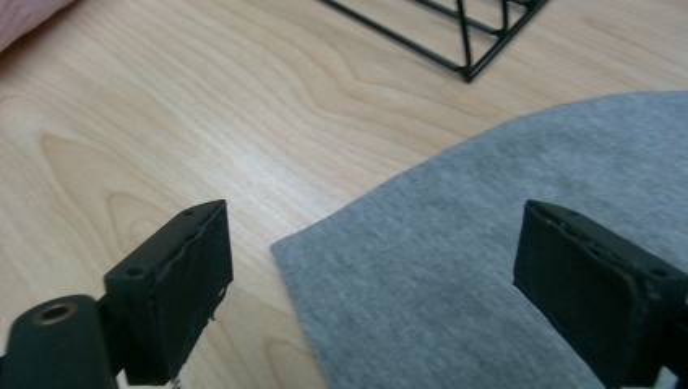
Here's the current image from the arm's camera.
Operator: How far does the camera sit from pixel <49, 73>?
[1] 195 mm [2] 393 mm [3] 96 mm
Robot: 1
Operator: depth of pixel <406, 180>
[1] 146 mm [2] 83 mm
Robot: 1
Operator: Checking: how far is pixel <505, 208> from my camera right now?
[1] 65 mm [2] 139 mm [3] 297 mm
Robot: 2
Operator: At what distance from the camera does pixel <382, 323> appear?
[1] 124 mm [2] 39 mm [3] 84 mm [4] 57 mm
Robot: 1
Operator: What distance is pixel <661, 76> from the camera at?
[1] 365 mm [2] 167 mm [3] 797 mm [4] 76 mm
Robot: 2
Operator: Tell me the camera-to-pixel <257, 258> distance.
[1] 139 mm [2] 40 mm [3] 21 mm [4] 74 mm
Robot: 1
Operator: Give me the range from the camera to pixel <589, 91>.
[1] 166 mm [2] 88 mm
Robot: 1
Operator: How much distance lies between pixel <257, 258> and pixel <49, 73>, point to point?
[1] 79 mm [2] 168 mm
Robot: 2
